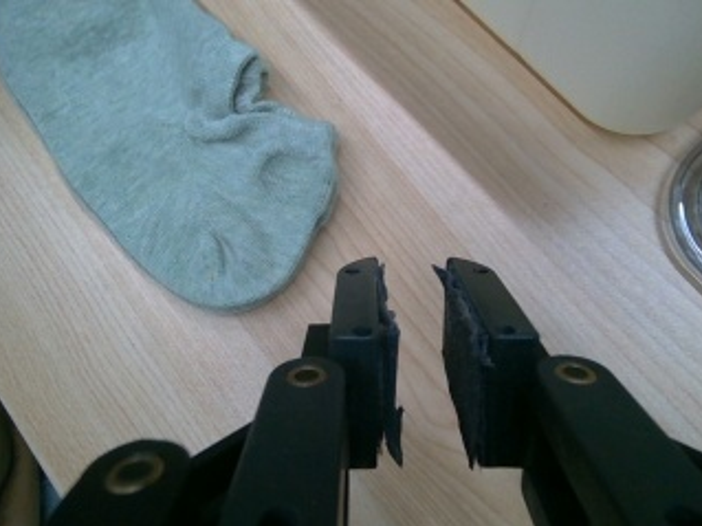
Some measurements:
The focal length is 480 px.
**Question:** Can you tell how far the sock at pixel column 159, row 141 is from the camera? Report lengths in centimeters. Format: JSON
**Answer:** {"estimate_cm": 18}

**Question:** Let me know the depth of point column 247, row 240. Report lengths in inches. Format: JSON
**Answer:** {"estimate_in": 7}

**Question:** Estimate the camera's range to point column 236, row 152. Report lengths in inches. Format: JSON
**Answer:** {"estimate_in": 7}

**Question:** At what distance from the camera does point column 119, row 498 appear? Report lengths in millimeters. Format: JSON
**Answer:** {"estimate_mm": 54}

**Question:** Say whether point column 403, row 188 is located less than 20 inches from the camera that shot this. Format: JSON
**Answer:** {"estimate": true}

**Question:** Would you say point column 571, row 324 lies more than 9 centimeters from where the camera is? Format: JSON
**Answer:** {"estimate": true}

